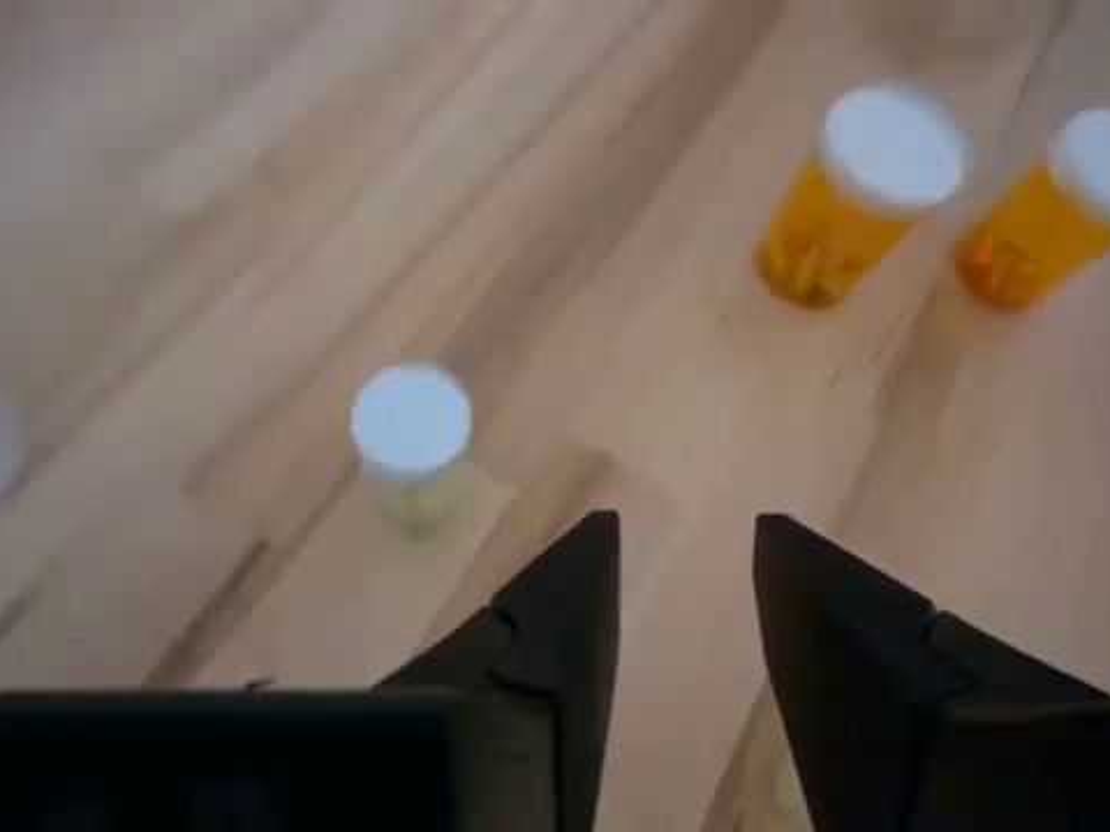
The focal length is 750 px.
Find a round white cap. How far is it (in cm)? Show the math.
Position in the image: (415, 414)
Edge pixels: (352, 421), (470, 421)
Size in pixels = 470 − 352 = 118 px
Actual size ≈ 2.6 cm
Distance = focal length × actual size / size in pixels = 750 × 2.6 / 118 = 16.5 cm
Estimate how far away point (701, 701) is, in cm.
22.1
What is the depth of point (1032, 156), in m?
0.340
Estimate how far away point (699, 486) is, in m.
0.245
